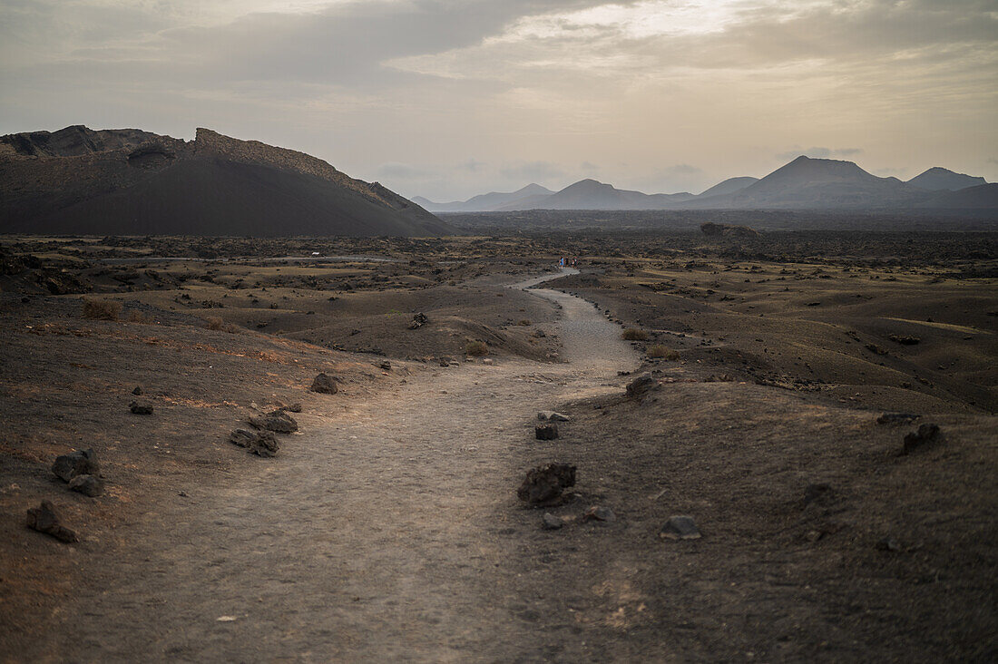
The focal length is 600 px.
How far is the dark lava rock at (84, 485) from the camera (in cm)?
673.0
